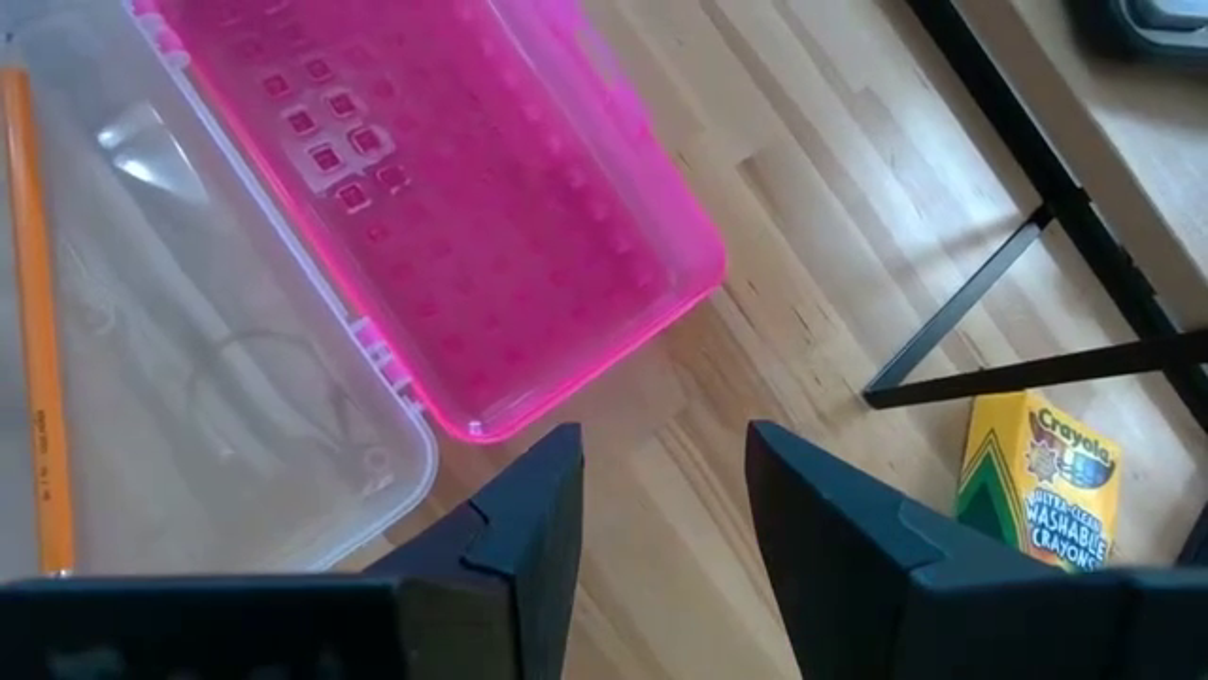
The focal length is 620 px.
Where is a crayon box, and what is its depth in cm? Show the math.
Position in the image: (1039, 471)
Opposite edges: (962, 465), (1119, 491)
Size in pixels = √((1119 − 962)² + (491 − 465)²) = 159 px
Real size ≈ 8.2 cm
Depth = focal length × real size / size in pixels = 620 × 8.2 / 159 = 32.0 cm
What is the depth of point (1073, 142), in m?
0.171
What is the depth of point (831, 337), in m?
0.307
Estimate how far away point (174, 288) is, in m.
0.212
